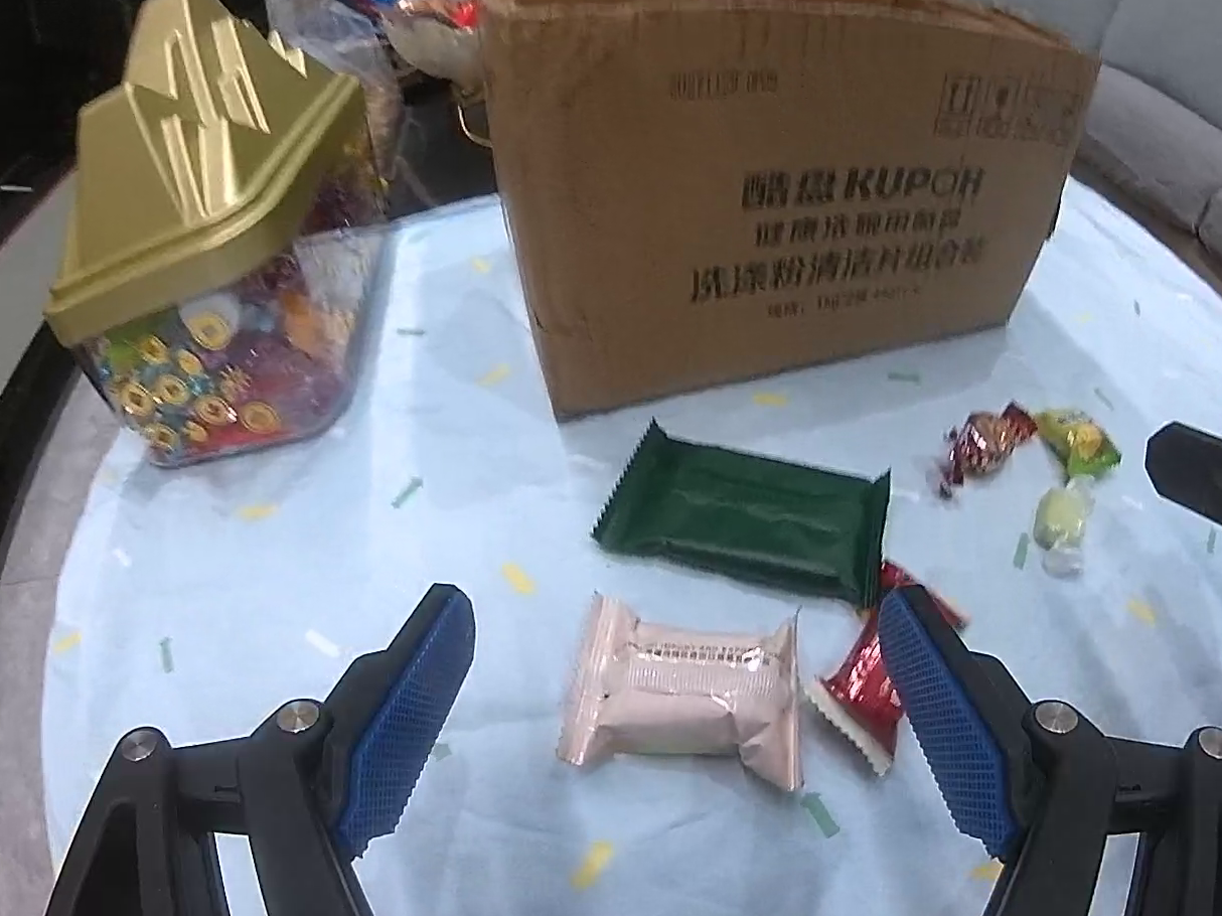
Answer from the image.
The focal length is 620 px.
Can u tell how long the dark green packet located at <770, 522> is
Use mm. That's around 90 millimeters.
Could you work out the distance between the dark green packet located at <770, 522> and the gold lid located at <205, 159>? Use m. Estimated: 0.240 meters.
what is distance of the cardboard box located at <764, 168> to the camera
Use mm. Estimated at 179 millimeters.
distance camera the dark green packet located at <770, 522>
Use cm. The camera is 19.7 centimeters from the dark green packet located at <770, 522>.
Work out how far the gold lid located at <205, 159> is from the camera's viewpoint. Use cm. 15.9 centimeters, roughly.
